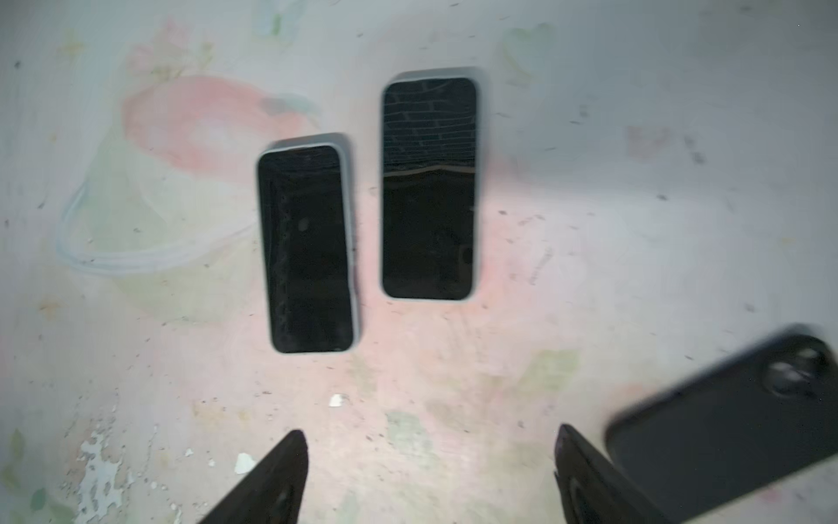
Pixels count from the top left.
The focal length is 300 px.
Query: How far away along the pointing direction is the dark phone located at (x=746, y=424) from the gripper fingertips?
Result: 71 mm
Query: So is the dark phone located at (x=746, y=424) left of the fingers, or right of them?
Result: right
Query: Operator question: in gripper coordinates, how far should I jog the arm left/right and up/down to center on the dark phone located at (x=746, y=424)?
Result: right: 218 mm, down: 86 mm
